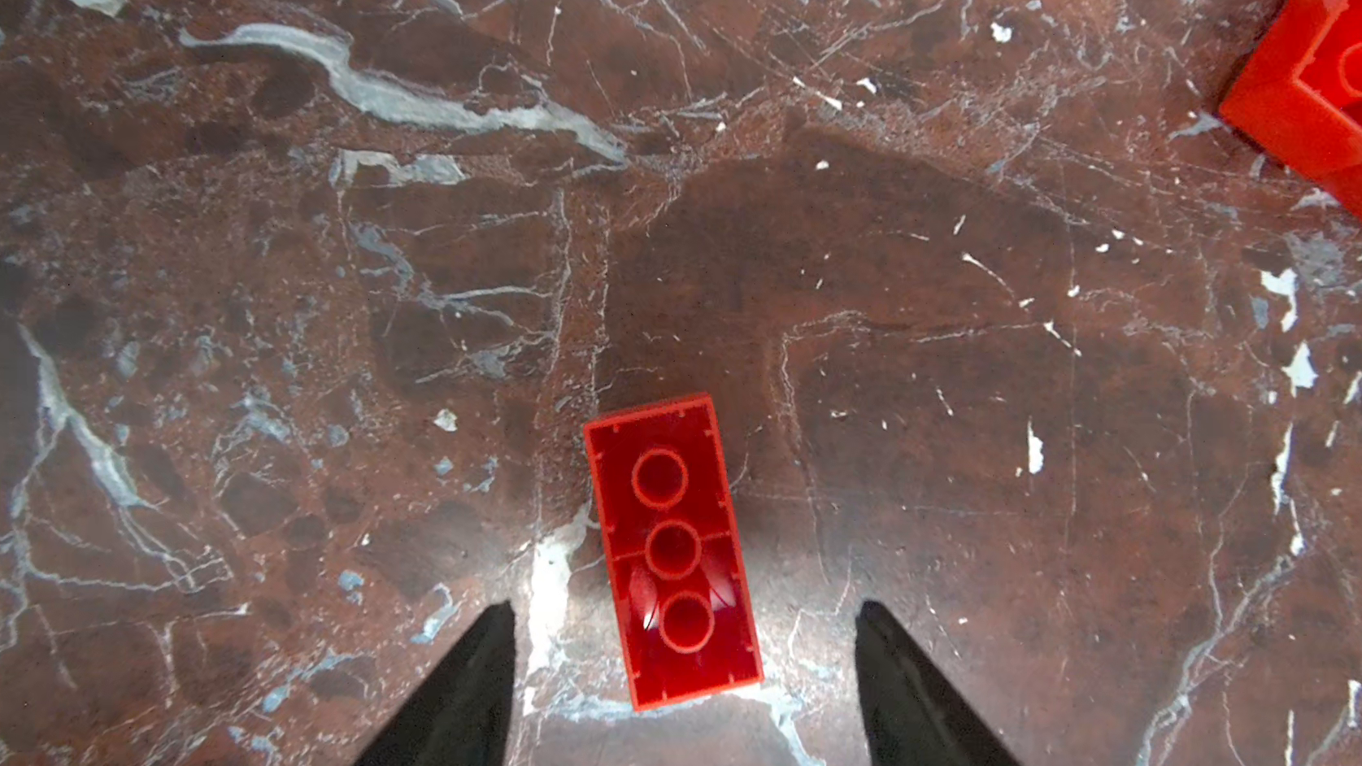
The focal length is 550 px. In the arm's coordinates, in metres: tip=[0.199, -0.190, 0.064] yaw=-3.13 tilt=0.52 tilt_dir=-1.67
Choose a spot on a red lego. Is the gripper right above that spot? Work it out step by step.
Red lego: pixel (655, 450)
Going straight down, the gripper lands at: (673, 558)
Gap right in the image ≈ -0.005 m
Gap up in the image ≈ 0.024 m
Image right, in the arm's axes = (cos(yaw), sin(yaw)) = (cos(-3.13), sin(-3.13)) = (-1.000, -0.012)
Image up, in the arm's axes = (-sin(yaw), cos(yaw)) = (0.012, -1.000)
Move = gap right · image right + gap up · image up = -0.005 · (-1.000, -0.012) + 0.024 · (0.012, -1.000) = (0.005, -0.024) m
Goal = tip + move = (0.199, -0.190) + (0.005, -0.024) = (0.204, -0.214) m
Length of the move = √(0.005² + (-0.024)²) = 0.025 m
Lined up (within 0.02 m)? 0.025 ≥ 0.02, so no
